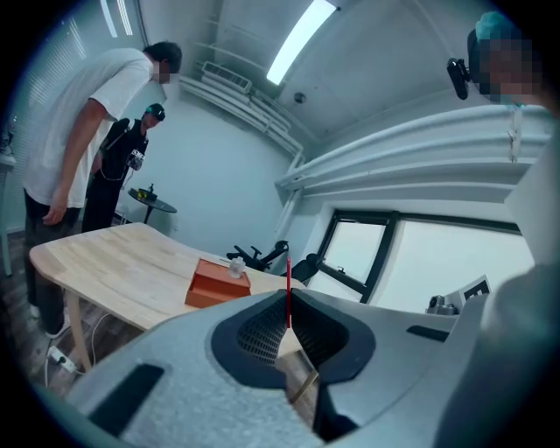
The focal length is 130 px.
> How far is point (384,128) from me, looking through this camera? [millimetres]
Approx. 1283mm.
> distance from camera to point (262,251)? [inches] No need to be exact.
Approx. 104in.
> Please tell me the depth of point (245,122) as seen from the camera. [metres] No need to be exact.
Approx. 2.25m.
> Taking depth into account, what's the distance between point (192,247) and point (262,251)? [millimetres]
Approx. 1324mm.
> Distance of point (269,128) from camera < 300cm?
Yep.
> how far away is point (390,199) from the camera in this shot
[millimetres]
Approx. 1054mm.
